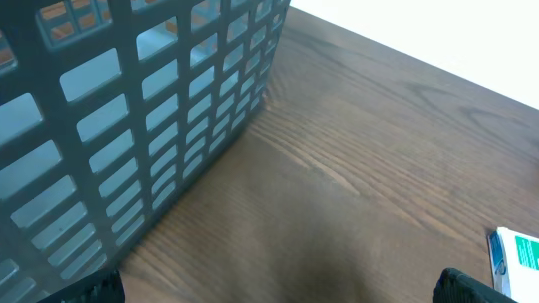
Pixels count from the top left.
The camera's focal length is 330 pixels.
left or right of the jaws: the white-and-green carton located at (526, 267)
right
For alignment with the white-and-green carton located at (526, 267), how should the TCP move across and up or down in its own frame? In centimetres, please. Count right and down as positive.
[23.1, 13.8]
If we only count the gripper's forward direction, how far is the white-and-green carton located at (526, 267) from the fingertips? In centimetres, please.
15.8
